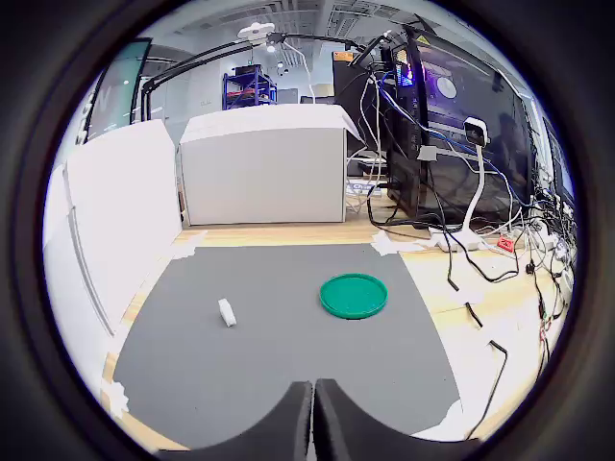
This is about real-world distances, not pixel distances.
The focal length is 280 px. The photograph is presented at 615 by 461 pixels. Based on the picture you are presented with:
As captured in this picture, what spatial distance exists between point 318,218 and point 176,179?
1.048ft

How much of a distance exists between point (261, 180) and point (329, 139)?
0.149m

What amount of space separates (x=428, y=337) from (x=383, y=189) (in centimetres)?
55.5

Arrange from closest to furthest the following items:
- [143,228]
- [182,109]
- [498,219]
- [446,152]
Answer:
1. [143,228]
2. [446,152]
3. [498,219]
4. [182,109]

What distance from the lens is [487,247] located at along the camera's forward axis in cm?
42.9

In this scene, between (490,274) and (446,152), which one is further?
(446,152)

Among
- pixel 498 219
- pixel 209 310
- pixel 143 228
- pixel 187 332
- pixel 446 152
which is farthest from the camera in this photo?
pixel 498 219

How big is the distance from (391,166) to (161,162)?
1.743 ft

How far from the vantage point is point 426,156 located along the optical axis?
446mm

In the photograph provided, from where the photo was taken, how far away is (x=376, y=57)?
48.9cm

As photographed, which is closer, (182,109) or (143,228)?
(143,228)

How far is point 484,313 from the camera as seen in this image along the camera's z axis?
0.885 feet

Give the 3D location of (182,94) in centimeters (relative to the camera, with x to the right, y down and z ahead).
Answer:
(-221.5, -248.9, 337.9)

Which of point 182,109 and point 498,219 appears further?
point 182,109

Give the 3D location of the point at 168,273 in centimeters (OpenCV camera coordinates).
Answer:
(-23.5, 5.8, 38.8)

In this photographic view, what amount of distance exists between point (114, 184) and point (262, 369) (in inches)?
12.52

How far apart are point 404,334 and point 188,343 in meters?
0.244

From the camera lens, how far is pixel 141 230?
36.7 centimetres

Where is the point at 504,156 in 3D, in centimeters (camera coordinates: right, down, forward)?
(47.2, -20.1, 42.8)

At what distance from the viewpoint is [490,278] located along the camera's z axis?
34.0 cm

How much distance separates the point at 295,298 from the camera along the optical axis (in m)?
0.340

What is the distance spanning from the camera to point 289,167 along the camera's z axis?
496mm

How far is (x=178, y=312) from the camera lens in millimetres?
306
